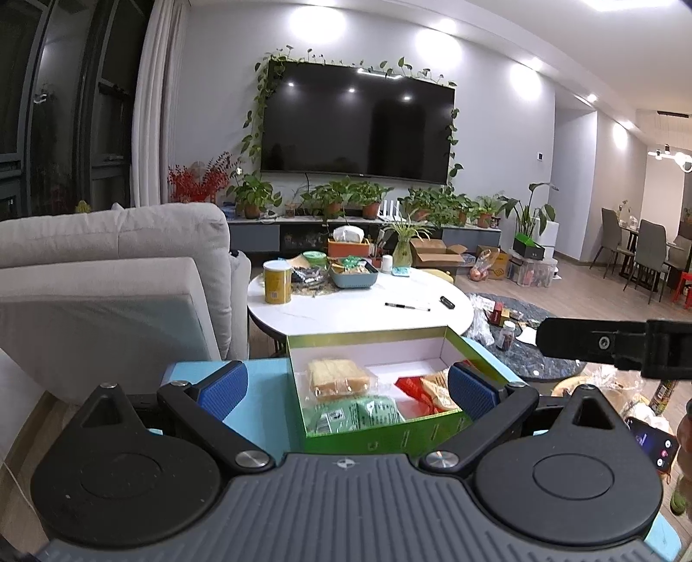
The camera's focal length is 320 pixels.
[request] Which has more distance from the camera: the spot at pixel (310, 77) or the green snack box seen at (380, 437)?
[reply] The spot at pixel (310, 77) sits farther back.
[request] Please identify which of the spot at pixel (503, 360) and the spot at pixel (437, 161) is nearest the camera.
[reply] The spot at pixel (503, 360) is nearer the lens.
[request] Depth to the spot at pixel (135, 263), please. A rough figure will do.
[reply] Close to 41cm.
